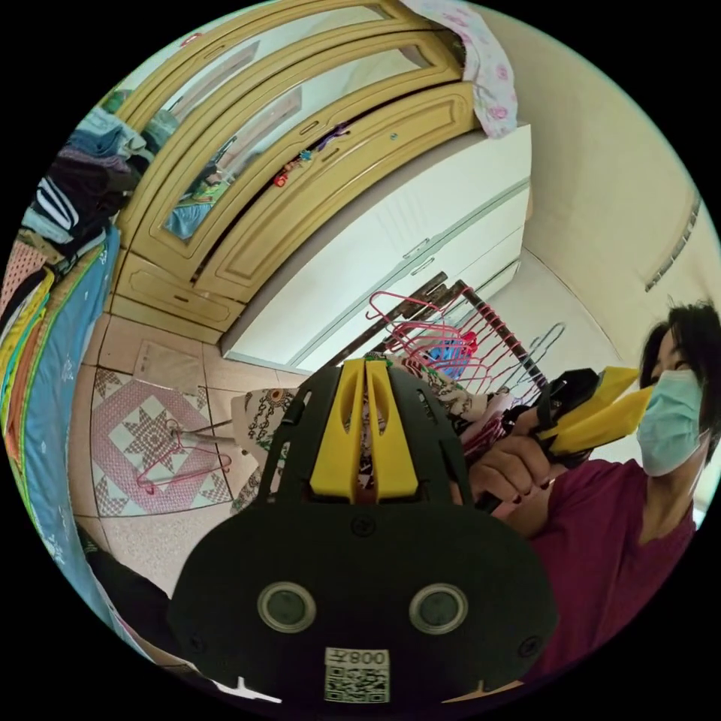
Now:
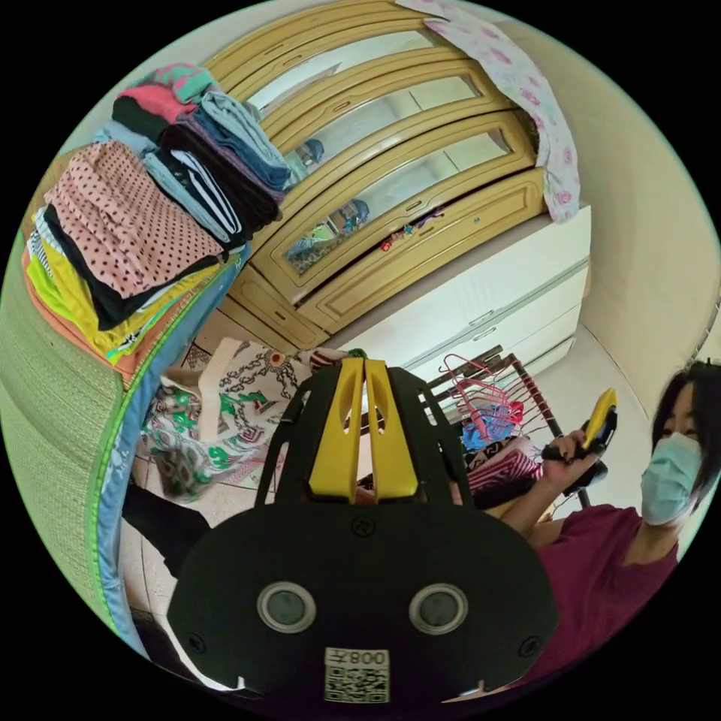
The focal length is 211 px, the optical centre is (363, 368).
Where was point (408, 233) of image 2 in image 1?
[306, 160]
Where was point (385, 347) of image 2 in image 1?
[309, 302]
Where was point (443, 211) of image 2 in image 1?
[348, 128]
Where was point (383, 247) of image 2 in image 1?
[277, 182]
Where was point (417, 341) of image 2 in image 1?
[347, 287]
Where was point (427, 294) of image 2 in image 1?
[346, 230]
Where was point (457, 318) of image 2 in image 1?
[387, 253]
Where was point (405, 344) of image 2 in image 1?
[330, 294]
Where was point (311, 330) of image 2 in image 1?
[222, 305]
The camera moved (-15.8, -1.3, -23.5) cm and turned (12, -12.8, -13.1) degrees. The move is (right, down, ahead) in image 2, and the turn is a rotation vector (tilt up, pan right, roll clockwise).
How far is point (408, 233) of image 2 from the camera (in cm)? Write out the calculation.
In image 1: (306, 160)
Lens distortion: too large to triangulate
Depth ~ 117.3 cm
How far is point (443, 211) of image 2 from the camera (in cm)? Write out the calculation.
In image 1: (348, 128)
Lens distortion: too large to triangulate
Depth ~ 107.9 cm
